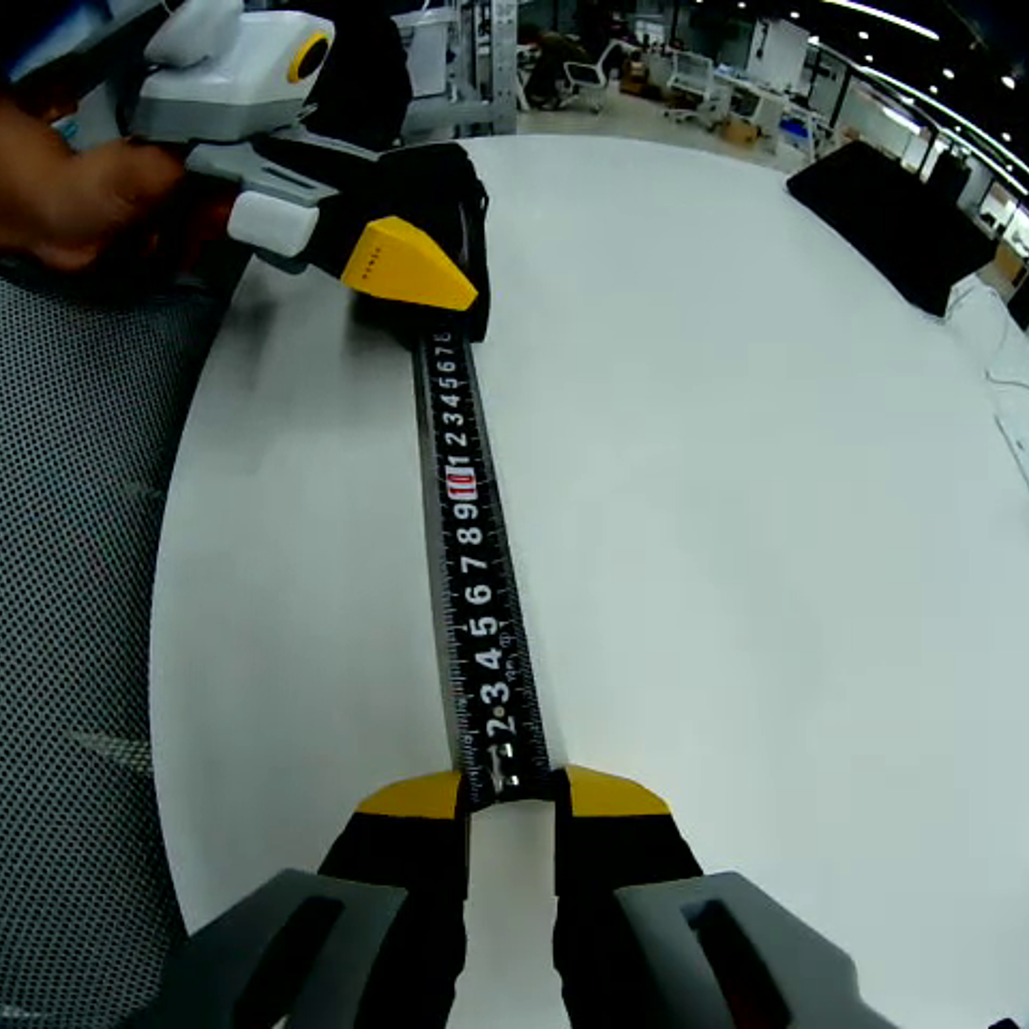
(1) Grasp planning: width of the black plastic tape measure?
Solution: 2.2 centimetres
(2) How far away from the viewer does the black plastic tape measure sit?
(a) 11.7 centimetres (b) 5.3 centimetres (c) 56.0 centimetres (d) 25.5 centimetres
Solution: (a) 11.7 centimetres
